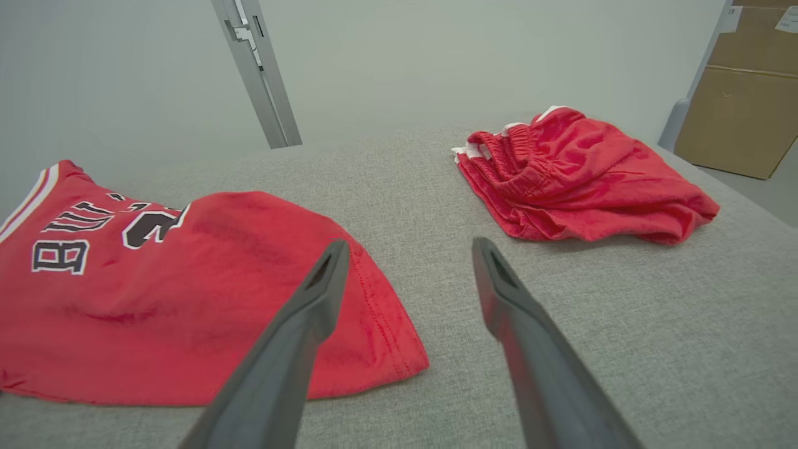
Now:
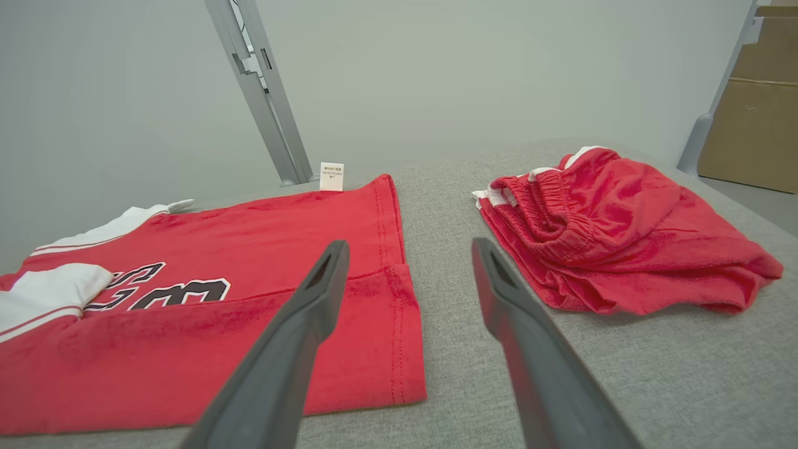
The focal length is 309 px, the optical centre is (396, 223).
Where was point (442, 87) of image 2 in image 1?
[431, 62]
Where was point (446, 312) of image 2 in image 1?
[420, 242]
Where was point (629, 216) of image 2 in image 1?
[584, 158]
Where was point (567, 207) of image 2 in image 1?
[532, 155]
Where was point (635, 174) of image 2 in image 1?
[597, 130]
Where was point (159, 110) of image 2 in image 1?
[150, 75]
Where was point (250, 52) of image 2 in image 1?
[244, 24]
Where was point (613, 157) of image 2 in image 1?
[580, 118]
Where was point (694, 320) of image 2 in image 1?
[637, 249]
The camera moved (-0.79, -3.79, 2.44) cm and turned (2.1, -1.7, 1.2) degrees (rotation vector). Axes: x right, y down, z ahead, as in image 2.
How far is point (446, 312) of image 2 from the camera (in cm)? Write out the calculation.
Same point in image 1: (420, 242)
Lens distortion: small
With the camera's turn undone = (420, 242) rotated by (-2.1, 1.7, -1.2) degrees = (430, 253)
Shift in y = 253 − 312 = -59 px
Pixels from centre = 253 − 223 = 30 px
Depth = (focal length × move down − pixels from centre × move ahead) ÷ shift = (309 × (-3.79) − 30 × 2.44) ÷ (-59) = (-1171.11 − 73.2) ÷ (-59) = -1244.31 ÷ (-59) = 21.1 cm
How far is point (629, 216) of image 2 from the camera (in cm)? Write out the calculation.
Same point in image 1: (584, 158)
Lens distortion: small
With the camera's turn undone = (584, 158) rotated by (-2.1, 1.7, -1.2) degrees = (594, 165)
Shift in y = 165 − 216 = -51 px
Pixels from centre = 165 − 223 = -58 px
Depth = (focal length × move down − pixels from centre × move ahead) ÷ shift = (309 × (-3.79) − (-58) × 2.44) ÷ (-51) = (-1171.11 − (-141.52)) ÷ (-51) = -1029.59 ÷ (-51) = 20.2 cm
